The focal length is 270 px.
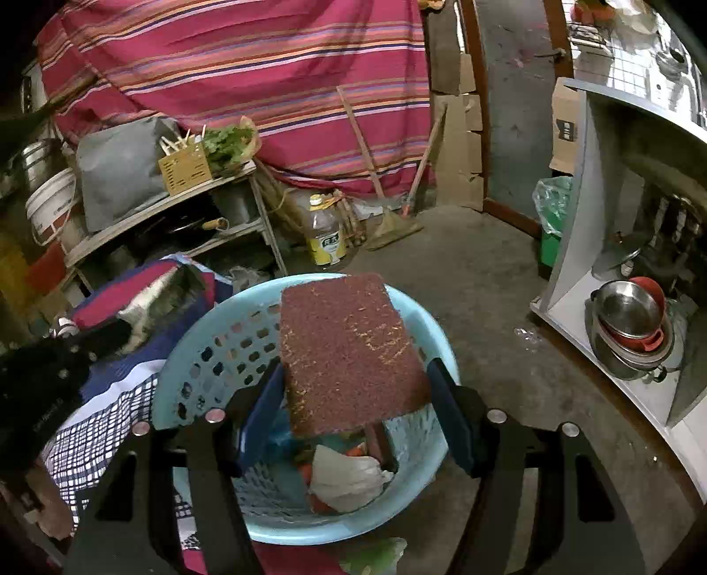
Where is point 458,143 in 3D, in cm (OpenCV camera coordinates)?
(58.1, -82.6, 128.8)

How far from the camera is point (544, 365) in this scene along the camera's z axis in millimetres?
656

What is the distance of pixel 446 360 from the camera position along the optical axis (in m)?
0.185

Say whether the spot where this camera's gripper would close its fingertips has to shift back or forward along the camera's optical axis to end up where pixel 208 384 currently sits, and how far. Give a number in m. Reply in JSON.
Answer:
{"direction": "forward", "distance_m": 0.109}

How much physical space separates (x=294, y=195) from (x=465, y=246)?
32.61 inches

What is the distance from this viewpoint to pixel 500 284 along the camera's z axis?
962 mm

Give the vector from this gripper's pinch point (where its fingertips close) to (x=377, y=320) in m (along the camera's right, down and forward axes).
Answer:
(0.010, -0.022, 0.003)

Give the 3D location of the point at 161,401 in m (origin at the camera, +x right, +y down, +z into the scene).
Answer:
(-0.158, 0.091, 0.168)

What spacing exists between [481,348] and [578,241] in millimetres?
434

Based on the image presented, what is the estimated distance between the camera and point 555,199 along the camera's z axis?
2.025ft

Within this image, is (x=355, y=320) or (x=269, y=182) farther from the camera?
(x=269, y=182)

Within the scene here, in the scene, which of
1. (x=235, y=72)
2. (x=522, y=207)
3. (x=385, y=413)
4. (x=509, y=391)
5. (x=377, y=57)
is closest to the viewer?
(x=385, y=413)

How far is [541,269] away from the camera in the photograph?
988 millimetres

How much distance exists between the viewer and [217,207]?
2.701 feet

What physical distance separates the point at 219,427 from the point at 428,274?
107.6cm

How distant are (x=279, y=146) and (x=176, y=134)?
1.575 feet

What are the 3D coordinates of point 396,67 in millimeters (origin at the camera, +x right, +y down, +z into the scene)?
(205, -1103, 1005)

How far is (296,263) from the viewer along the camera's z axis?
1193mm

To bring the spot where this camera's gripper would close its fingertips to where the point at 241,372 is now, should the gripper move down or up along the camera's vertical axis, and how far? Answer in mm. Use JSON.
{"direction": "down", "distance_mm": 57}

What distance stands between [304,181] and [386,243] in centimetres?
48.4

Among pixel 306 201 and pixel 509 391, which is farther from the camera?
pixel 306 201

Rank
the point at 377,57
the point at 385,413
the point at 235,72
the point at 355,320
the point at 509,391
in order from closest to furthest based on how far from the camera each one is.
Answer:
the point at 385,413, the point at 355,320, the point at 509,391, the point at 235,72, the point at 377,57

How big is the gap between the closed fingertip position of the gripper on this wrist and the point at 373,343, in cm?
1.5

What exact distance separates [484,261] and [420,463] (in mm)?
1117

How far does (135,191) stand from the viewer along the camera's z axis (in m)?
0.626

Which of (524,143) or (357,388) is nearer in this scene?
(357,388)

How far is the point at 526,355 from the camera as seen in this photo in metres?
0.702
